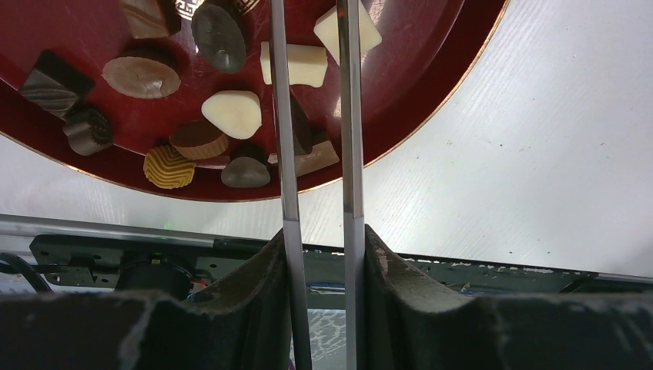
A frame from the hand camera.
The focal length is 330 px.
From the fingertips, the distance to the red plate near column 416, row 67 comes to 4.8 inches.
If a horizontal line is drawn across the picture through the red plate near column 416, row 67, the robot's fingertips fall below it.
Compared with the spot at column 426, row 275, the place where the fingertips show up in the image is higher.
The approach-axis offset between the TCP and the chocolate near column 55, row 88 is 3.0 inches.
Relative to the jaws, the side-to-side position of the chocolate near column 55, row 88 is 5.8 inches left.
